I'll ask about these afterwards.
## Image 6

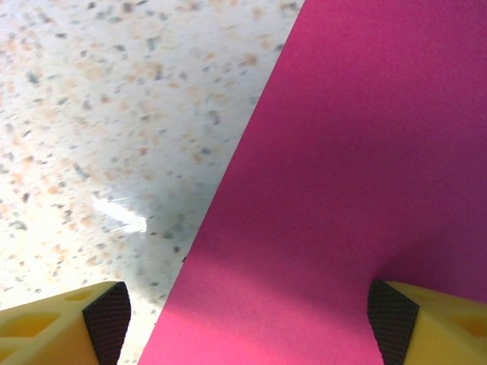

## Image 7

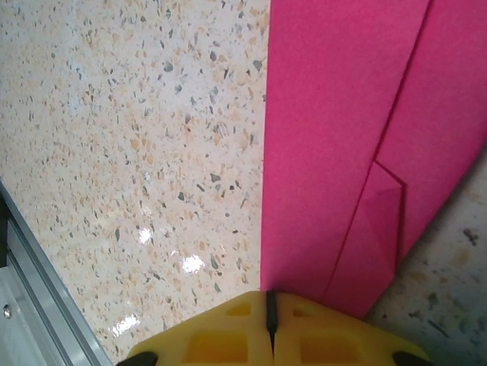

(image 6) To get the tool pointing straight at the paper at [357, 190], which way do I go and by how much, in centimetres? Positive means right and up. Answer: (3, 3)
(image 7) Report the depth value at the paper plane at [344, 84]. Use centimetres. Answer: 7
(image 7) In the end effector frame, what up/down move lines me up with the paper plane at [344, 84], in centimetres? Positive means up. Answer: 6
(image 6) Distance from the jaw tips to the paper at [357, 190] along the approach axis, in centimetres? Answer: 1
